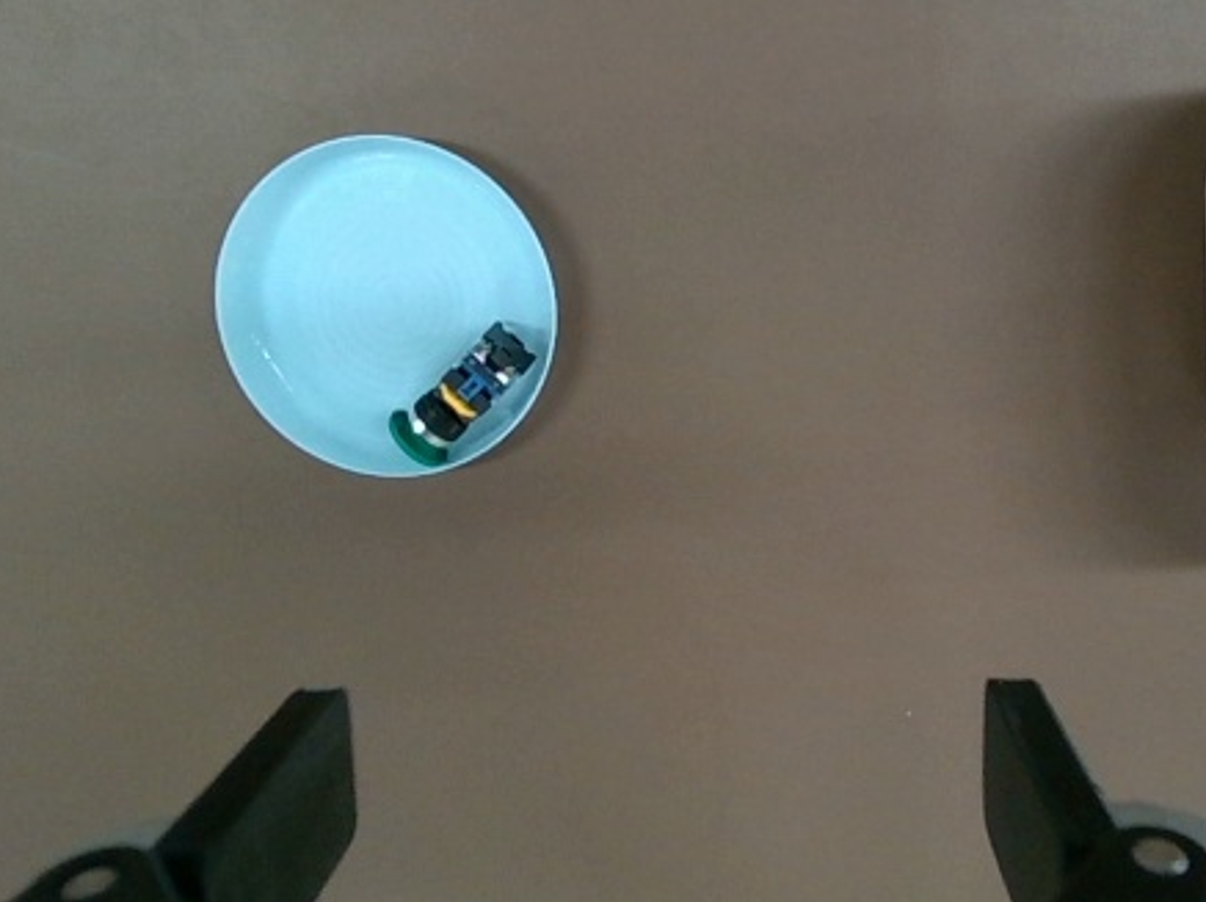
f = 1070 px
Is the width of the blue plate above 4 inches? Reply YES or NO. YES
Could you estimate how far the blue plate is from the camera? Roughly 23 inches from the viewpoint.
